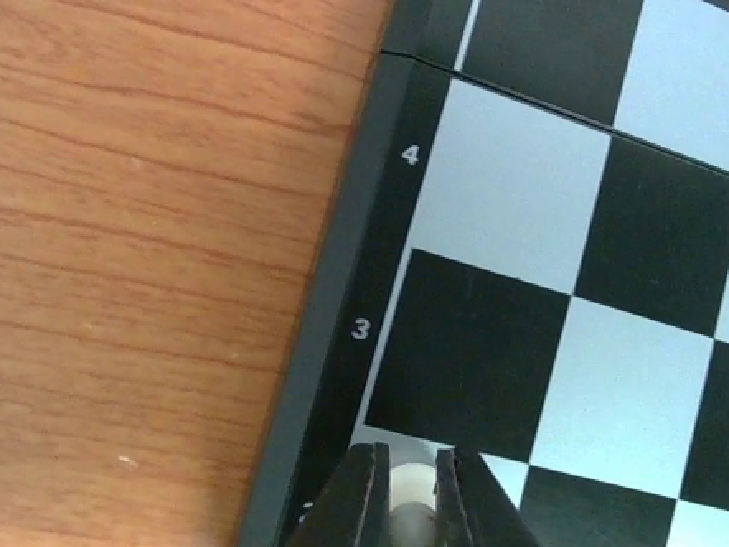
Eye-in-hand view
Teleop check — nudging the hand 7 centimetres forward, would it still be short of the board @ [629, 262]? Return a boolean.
False
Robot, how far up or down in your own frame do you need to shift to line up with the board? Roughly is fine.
The gripper's vertical error to the board, expressed in its own frame, is 2 centimetres up.
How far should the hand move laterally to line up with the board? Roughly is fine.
The horizontal offset in the image from the tool tip to the board is 4 centimetres to the right.
